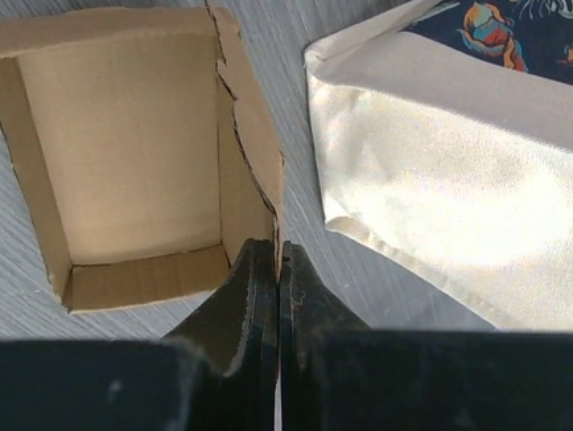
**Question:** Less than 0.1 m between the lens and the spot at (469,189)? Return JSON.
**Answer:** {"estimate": false}

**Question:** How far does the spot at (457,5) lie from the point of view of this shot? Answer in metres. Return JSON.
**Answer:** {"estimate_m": 0.291}

